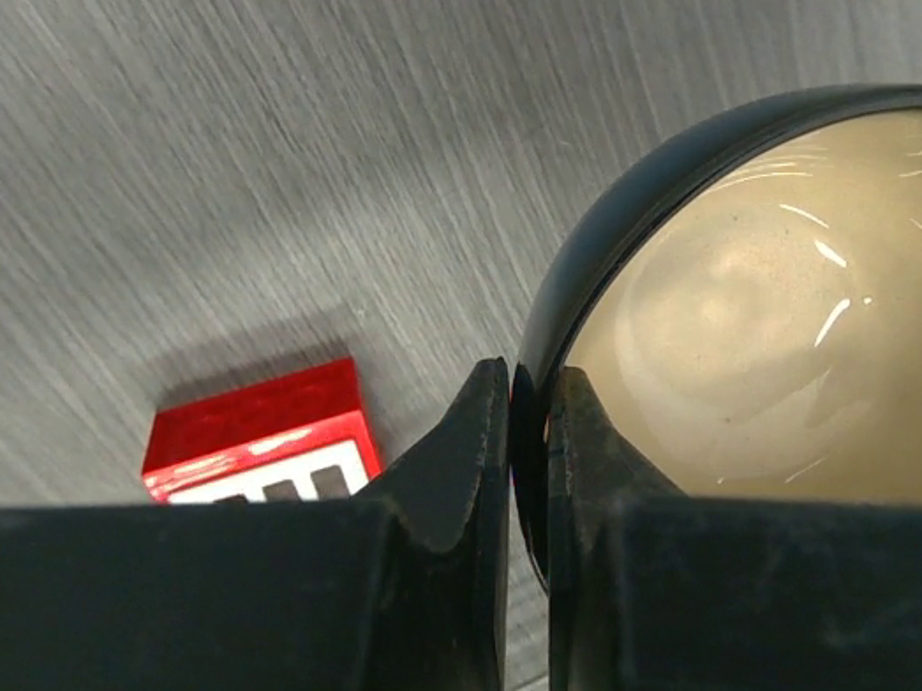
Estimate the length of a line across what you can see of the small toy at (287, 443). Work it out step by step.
Physical span ~ 6.4 cm
Edge pixels: (144, 485), (366, 421)
Span in the image = sqrt((366 - 144)**2 + (485 - 421)**2) = 231 px
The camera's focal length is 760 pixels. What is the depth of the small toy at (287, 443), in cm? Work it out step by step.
Distance = focal length * physical span / span in the image = 760 * 6.4 / 231 = 21.1 cm
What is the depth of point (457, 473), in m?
0.09
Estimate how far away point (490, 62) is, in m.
0.22
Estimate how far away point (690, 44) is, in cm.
24.0
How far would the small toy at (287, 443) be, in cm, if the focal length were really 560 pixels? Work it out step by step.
Distance = focal length * physical span / span in the image = 560 * 6.4 / 231 = 15.5 cm
